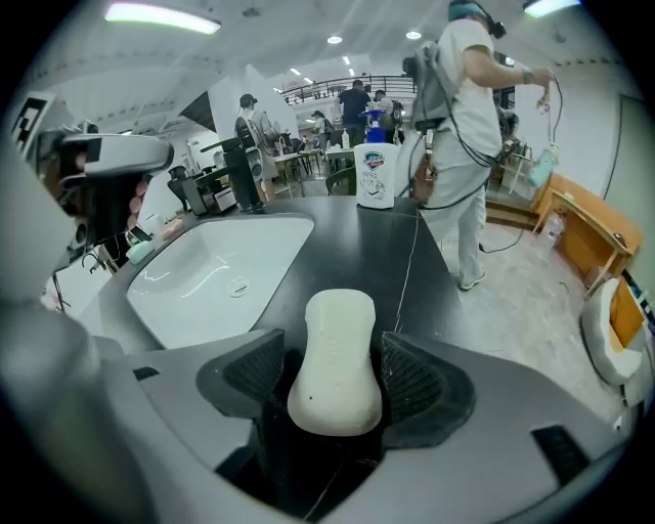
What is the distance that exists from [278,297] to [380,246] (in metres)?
0.14

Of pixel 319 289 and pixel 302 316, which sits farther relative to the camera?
pixel 319 289

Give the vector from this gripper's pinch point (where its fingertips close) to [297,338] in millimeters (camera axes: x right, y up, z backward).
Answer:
(-20, -13, -11)

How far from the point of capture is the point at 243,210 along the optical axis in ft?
1.21

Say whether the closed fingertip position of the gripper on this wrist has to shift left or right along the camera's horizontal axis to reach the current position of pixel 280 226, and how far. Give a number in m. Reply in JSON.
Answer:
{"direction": "left", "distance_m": 0.092}

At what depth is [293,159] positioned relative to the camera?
2275 mm

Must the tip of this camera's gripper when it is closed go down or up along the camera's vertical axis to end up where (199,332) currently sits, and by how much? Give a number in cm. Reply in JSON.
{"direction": "down", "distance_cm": 3.2}

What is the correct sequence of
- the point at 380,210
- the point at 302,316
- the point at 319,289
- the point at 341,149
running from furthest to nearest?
1. the point at 341,149
2. the point at 380,210
3. the point at 319,289
4. the point at 302,316

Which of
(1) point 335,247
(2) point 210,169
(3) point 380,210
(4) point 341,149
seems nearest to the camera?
(1) point 335,247

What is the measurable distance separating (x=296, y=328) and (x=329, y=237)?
0.14 m

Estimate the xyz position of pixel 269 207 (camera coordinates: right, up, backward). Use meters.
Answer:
(-0.152, 0.125, -0.363)

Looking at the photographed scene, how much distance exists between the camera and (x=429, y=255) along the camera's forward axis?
0.17 meters

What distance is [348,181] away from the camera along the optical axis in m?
1.32

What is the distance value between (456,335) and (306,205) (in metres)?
0.34

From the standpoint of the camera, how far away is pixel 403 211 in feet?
0.87

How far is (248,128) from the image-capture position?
1.52 metres

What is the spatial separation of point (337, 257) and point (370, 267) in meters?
0.04

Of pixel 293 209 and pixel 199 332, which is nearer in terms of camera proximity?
pixel 199 332

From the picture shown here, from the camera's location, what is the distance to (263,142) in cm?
169.4

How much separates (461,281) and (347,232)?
1244 millimetres

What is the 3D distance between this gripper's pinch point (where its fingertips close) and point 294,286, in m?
0.07

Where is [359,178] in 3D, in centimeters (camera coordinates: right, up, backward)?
(5.4, 14.5, -26.6)

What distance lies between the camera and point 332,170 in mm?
3009

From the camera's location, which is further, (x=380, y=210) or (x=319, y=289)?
(x=380, y=210)

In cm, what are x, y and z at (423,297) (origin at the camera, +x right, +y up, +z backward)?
(8.7, -3.8, -13.1)

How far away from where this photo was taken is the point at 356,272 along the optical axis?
0.544ft

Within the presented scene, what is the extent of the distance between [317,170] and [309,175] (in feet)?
1.19
